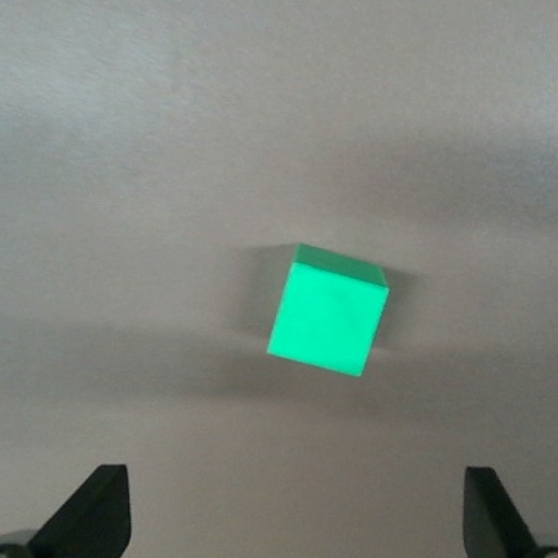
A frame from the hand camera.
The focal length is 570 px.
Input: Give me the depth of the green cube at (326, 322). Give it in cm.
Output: ~21.3cm
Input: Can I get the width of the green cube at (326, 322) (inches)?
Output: ~1.5in
